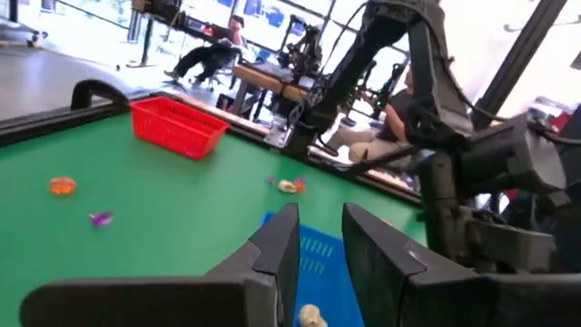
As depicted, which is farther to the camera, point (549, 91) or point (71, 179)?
point (549, 91)

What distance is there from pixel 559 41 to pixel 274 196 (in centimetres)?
457.2

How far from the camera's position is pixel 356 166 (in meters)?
0.734

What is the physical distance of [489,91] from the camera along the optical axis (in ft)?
2.082

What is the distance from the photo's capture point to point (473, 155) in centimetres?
32.3

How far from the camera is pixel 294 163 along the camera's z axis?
70.8 cm

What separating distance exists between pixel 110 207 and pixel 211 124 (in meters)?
0.295

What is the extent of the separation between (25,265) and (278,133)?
598 millimetres

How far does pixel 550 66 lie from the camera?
354.5 cm

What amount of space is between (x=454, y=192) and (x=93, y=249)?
1.249 ft

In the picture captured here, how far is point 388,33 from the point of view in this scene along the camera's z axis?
0.502 m

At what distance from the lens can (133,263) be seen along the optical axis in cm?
28.5

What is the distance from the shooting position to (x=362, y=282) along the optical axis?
8.2 centimetres

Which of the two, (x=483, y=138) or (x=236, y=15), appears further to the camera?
(x=236, y=15)

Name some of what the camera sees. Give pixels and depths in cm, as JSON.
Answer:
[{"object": "blue tray", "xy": [312, 254], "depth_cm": 36.6}]

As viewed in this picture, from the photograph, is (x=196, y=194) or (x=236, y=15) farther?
(x=236, y=15)

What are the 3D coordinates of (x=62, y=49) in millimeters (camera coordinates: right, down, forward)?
(-2486, -1254, 3124)

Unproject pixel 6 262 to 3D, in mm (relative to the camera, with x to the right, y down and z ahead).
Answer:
(-233, 79, 237)
